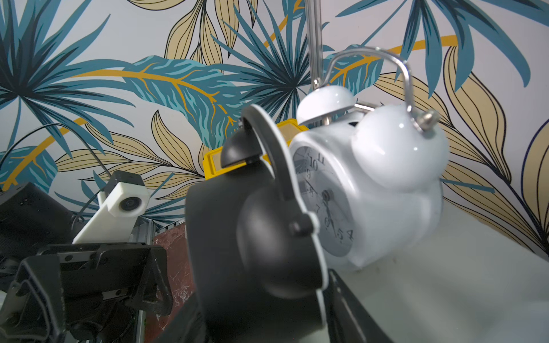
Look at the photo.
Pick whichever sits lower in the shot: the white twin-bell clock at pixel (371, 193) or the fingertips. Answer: The fingertips are lower in the shot.
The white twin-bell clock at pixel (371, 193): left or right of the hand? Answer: Right, that's it.
